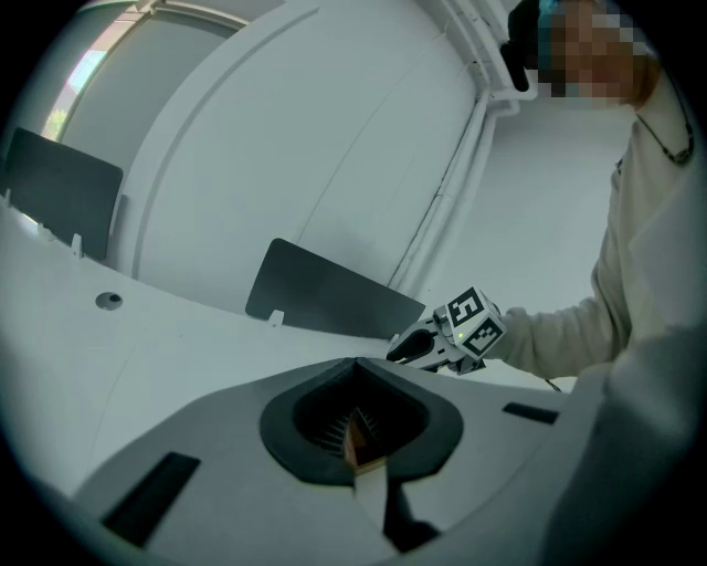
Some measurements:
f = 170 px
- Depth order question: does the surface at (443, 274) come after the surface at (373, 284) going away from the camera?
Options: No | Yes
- Yes
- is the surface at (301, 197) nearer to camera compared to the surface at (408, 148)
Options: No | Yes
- Yes
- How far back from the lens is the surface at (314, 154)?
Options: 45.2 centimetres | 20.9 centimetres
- 45.2 centimetres
